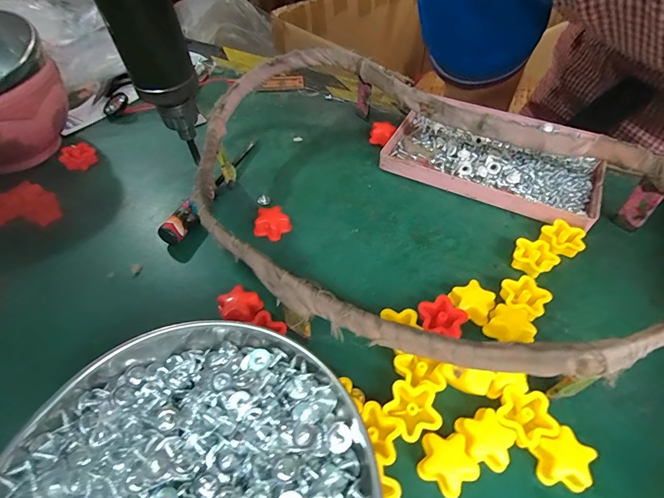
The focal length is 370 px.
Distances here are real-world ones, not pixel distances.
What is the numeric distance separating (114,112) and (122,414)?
321 mm

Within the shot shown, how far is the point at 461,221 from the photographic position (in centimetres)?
27.2

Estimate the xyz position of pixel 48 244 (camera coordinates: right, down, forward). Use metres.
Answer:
(-0.203, -0.003, 0.262)

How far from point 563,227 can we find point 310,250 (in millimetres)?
173

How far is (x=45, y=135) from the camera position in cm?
29.7

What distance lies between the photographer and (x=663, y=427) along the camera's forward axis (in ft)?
0.597

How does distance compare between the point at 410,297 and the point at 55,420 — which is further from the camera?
the point at 410,297

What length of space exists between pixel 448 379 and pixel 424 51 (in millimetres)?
1711

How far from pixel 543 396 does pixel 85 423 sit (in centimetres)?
20.2

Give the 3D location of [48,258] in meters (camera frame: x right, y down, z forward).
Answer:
(-0.197, 0.007, 0.255)

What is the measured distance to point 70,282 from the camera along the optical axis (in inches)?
9.52

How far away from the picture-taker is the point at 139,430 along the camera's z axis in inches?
5.76

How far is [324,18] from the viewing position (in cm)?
123.5

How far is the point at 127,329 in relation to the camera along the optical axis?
8.84 inches

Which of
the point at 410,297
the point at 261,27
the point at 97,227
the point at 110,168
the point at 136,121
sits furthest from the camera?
the point at 261,27

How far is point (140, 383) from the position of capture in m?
0.158

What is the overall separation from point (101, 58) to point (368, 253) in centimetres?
37.4

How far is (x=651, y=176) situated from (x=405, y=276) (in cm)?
16.6

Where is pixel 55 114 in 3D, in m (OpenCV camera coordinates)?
(-0.223, -0.109, 0.296)

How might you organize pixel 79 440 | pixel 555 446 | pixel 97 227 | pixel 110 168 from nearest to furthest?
pixel 79 440, pixel 555 446, pixel 97 227, pixel 110 168

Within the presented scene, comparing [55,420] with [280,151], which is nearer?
[55,420]

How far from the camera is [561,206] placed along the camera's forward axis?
27.2 cm
